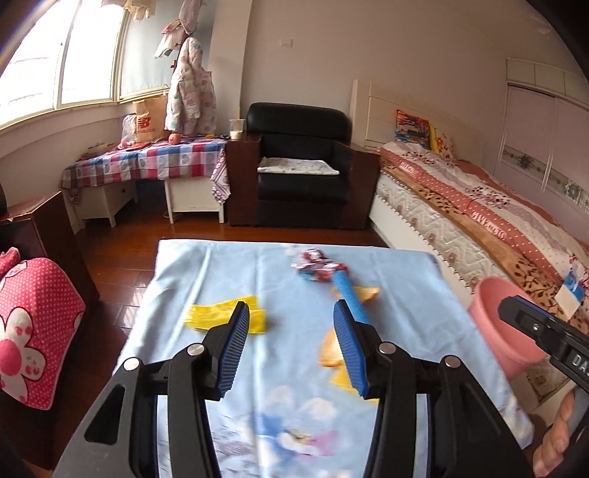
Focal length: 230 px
* **lens-to-crumpled yellow wrapper @ 220,314 distance:** 25.5 cm.
* **farther from viewpoint the spot at 289,417 vs the blue packet @ 348,290:** The blue packet @ 348,290.
* **distant one of the checked cloth @ 147,161, the bed @ 478,205:** The checked cloth.
* **measured depth of the black armchair @ 302,165:** 135.1 cm.
* **the spot at 191,203 range from camera:** 134.0 cm.
